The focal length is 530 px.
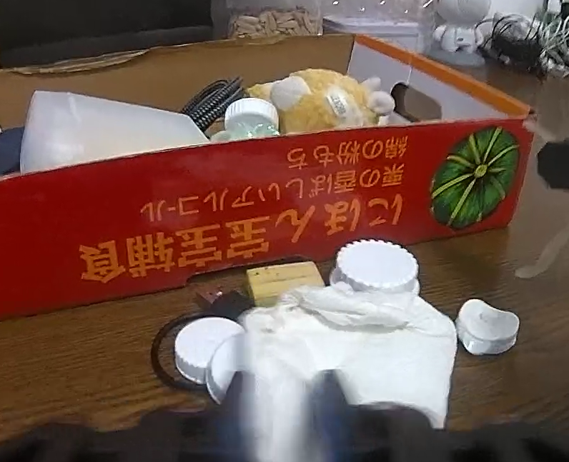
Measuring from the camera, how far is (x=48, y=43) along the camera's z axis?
1.649ft

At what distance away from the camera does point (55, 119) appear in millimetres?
210

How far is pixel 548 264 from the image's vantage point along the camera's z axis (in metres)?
0.27

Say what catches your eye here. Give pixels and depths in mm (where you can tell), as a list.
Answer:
- crumpled white tissue [360,354]
- yellow block [281,279]
- red cardboard box [181,233]: 226 mm
- ridged white lid [374,265]
- black ring [164,361]

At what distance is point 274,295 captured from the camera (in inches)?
8.79

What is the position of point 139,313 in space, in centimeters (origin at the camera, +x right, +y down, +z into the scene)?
(-6.4, 3.6, 22.8)

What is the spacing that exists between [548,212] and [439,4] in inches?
18.56

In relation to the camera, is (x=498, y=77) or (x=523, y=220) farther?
(x=498, y=77)

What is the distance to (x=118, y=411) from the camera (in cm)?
18.0

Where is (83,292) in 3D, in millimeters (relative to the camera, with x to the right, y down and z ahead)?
(-90, 27, 226)

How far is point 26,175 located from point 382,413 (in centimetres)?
15.8

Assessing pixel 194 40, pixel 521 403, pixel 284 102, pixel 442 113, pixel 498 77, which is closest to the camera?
pixel 521 403

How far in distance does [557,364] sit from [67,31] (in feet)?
1.74

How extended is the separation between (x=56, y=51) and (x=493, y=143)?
1.490 ft

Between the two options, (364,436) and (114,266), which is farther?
(114,266)

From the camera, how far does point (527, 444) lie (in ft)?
0.27

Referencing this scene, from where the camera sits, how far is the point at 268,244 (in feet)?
0.81

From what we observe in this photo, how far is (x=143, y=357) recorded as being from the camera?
8.08 inches
